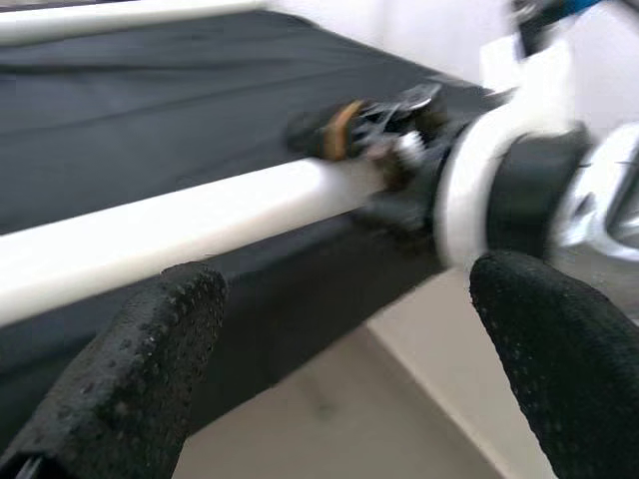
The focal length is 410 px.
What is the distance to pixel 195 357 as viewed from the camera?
80mm

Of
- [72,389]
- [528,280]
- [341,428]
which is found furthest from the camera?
[341,428]

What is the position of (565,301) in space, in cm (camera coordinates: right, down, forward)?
(4.3, 1.1, 7.1)

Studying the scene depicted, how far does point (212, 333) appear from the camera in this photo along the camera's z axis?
92 mm

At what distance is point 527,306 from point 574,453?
2.5 cm

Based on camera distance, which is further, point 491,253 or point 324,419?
point 324,419

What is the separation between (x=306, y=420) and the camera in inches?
32.30

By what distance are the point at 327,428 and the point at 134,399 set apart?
840 millimetres

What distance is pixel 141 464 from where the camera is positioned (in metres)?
0.062

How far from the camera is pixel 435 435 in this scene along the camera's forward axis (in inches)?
32.42

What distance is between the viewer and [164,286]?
7.9 centimetres

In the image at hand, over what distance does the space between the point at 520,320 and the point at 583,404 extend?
19 mm

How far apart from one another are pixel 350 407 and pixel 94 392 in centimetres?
85.4

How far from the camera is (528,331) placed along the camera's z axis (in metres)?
0.077

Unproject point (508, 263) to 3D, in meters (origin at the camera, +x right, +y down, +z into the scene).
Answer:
(0.041, 0.005, 0.088)

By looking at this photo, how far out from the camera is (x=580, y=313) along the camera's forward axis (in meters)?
0.068

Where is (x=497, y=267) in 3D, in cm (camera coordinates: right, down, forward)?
(3.9, 0.6, 9.0)

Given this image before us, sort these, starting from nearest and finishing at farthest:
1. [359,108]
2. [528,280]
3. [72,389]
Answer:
[72,389]
[528,280]
[359,108]

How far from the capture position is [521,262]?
87 mm

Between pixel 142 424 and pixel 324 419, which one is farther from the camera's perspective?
pixel 324 419
